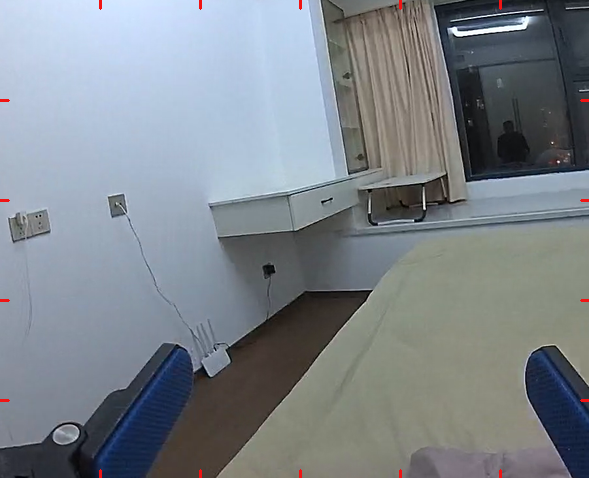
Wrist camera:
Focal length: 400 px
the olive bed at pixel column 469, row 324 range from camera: 0.7 metres.
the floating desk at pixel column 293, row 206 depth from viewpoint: 1.9 metres.
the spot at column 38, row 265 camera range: 1.3 metres.
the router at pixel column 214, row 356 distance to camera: 2.0 metres.
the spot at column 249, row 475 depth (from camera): 0.4 metres.
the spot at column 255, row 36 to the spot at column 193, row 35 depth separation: 0.5 metres.
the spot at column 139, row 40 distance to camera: 1.8 metres.
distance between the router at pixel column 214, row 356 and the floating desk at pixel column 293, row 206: 0.9 metres.
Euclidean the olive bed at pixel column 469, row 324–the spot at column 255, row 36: 2.5 metres.
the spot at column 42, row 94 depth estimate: 1.3 metres.
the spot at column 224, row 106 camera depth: 2.3 metres.
